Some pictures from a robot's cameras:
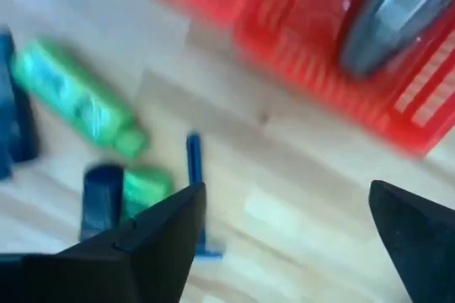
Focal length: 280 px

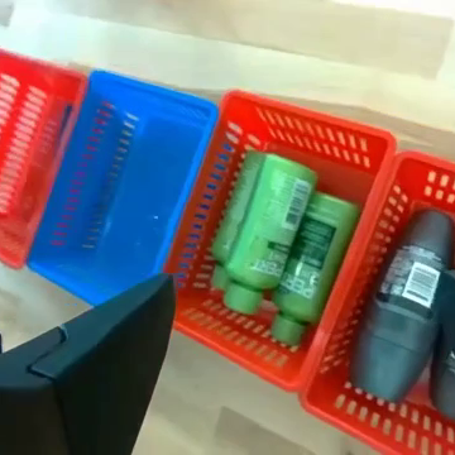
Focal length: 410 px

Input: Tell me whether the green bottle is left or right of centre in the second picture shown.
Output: right
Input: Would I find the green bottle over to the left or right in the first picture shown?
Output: left
